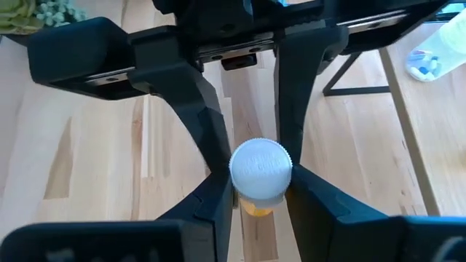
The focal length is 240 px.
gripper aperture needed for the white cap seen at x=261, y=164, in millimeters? about 24mm
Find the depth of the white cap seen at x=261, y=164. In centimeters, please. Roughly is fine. about 9cm
